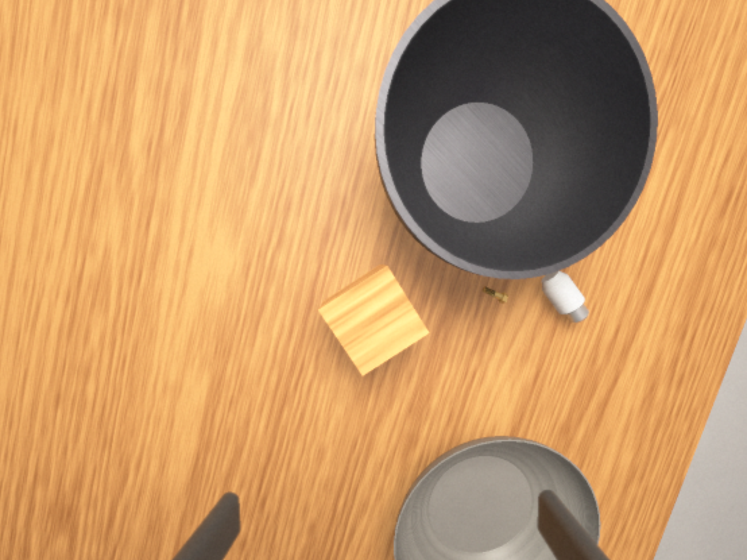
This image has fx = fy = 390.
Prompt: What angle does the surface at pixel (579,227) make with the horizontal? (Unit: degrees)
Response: 75°

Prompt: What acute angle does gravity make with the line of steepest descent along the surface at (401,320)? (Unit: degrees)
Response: 90°

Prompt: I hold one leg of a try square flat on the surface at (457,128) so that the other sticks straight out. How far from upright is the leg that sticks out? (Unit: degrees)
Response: 0°

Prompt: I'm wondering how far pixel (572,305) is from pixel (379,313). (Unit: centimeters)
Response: 15.5 centimeters

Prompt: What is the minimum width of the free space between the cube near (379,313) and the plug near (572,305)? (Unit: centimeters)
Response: 10.3 centimeters

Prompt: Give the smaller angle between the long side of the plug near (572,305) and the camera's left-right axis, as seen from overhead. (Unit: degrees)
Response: 50°

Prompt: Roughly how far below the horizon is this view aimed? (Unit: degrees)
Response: 85°

